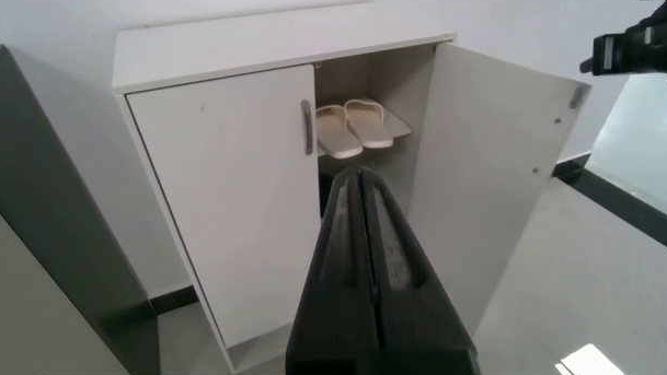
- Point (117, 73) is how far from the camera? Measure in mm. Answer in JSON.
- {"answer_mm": 430}
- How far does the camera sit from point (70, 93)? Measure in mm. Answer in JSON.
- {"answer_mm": 635}
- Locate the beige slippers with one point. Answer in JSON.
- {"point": [357, 122]}
